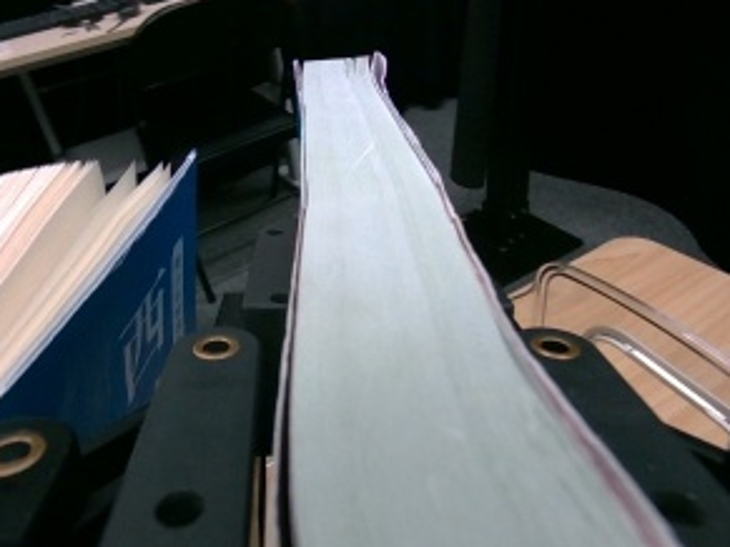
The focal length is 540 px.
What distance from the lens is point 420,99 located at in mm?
2423

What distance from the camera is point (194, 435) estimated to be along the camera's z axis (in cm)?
5.9

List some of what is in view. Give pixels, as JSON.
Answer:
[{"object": "upright book", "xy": [390, 355]}]

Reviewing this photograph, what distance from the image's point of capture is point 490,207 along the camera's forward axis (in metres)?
1.475

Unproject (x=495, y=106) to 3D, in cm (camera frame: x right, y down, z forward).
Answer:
(30.3, -39.2, 130.8)

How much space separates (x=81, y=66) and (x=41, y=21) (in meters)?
0.266

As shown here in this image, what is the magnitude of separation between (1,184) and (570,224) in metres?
1.554

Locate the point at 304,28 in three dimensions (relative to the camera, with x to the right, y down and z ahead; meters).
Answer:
(-0.222, -0.894, 1.974)

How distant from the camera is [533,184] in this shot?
65.33 inches

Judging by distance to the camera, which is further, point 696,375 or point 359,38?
point 359,38

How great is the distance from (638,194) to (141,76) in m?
1.177

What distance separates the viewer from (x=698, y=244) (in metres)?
1.231

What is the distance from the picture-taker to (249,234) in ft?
5.846

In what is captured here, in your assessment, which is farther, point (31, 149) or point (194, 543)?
point (31, 149)

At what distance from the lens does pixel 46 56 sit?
3.672 ft

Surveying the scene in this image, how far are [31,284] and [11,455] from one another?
48 mm

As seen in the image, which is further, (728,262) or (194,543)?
(728,262)

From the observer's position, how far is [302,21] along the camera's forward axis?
1950 millimetres
